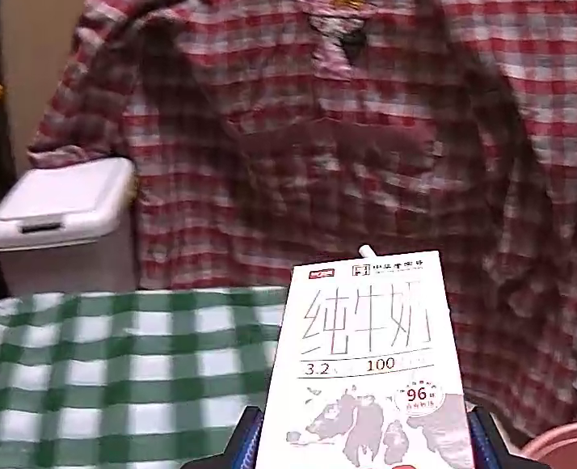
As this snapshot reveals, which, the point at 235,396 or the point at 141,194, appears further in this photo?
the point at 141,194

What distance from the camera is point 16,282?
61.9cm

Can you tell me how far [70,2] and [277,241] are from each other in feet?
1.75

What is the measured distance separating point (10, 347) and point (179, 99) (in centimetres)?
46.4

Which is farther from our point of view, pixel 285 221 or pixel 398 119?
pixel 285 221

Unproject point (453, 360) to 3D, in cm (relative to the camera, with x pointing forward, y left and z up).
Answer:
(11.1, -3.9, -3.0)

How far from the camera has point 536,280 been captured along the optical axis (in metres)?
0.58

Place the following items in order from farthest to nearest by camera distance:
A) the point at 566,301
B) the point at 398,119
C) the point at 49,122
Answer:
1. the point at 49,122
2. the point at 398,119
3. the point at 566,301

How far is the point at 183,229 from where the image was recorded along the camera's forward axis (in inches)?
32.94

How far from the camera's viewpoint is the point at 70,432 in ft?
1.12

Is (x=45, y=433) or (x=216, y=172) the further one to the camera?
(x=216, y=172)

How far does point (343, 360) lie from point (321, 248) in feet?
2.30

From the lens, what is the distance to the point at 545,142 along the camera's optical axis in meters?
0.49

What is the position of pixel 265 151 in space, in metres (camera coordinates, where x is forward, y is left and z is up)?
(0.744, 0.036, 0.125)

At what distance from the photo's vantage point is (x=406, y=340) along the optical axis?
0.12 meters

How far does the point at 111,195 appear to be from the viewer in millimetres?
657

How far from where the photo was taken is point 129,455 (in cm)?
32.7

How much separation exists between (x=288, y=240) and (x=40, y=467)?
58.9 cm

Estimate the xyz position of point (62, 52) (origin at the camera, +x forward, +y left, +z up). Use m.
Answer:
(0.694, 0.364, 0.292)

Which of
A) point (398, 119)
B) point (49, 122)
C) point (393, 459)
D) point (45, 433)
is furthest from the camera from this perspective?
point (49, 122)

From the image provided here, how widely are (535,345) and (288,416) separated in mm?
647

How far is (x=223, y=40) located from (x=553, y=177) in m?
0.48

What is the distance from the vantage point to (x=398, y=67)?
626 millimetres
